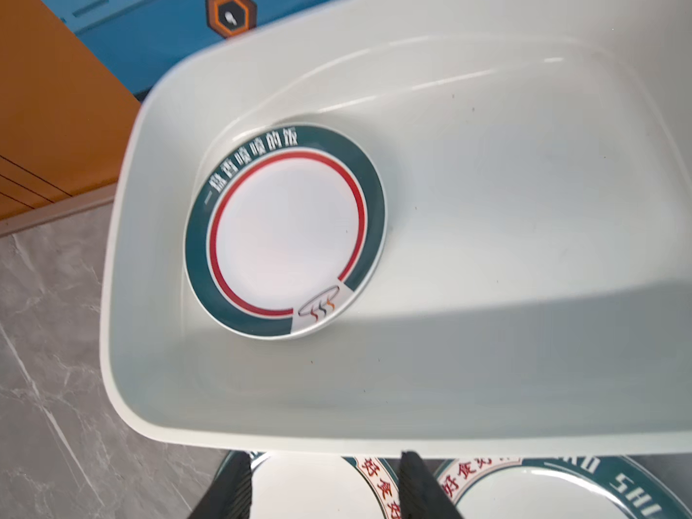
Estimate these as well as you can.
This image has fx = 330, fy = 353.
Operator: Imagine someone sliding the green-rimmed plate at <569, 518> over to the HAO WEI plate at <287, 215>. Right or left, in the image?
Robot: Left
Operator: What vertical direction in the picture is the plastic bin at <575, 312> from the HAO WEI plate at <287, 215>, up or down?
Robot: Down
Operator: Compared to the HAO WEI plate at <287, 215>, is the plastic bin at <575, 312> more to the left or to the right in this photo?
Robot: Right
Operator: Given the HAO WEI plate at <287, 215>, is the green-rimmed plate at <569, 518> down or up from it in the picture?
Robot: Down
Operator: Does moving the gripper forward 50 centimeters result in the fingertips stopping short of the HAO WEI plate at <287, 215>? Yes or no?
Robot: No
